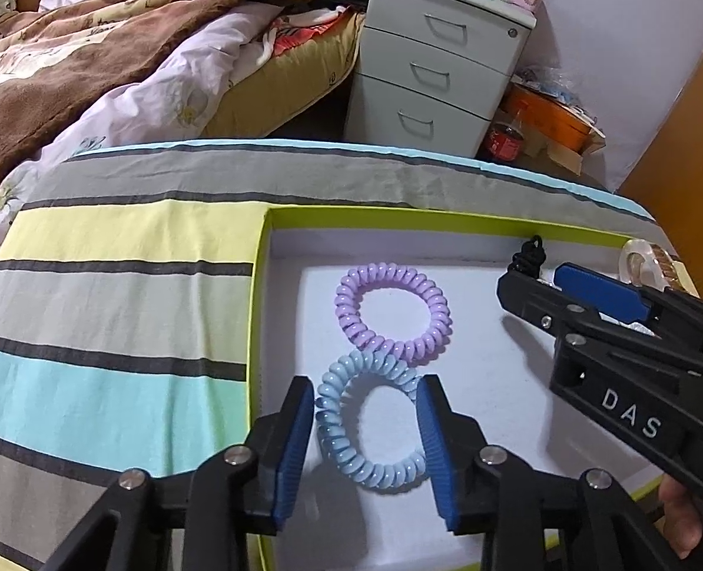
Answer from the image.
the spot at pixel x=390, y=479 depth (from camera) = 0.121 m
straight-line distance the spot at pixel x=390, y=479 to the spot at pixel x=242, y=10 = 0.756 m
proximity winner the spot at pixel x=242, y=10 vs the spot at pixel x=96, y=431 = the spot at pixel x=96, y=431
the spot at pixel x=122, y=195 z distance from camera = 0.190 m
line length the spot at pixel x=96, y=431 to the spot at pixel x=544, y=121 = 1.210 m
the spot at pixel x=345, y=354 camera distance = 0.154 m
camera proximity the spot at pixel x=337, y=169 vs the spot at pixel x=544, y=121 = the spot at pixel x=337, y=169
